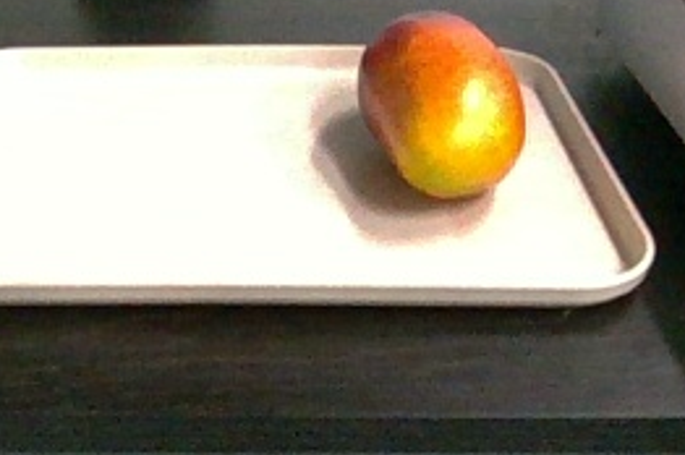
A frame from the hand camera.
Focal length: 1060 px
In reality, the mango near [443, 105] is 6.0 centimeters wide.
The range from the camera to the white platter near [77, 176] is 45.4 centimeters.
